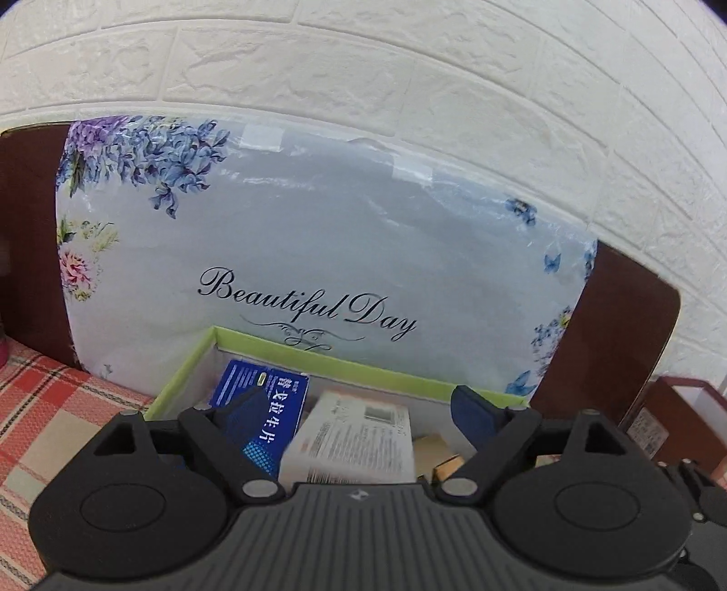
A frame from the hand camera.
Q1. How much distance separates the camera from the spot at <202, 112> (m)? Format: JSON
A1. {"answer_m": 0.207}

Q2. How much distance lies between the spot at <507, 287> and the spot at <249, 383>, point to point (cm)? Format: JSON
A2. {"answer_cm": 21.0}

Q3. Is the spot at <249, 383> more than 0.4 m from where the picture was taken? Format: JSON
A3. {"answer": false}

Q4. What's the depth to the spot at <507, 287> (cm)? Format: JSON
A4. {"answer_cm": 25.8}

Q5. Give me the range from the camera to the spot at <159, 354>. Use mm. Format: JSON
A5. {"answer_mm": 269}

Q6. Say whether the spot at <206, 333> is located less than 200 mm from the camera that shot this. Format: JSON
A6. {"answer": false}

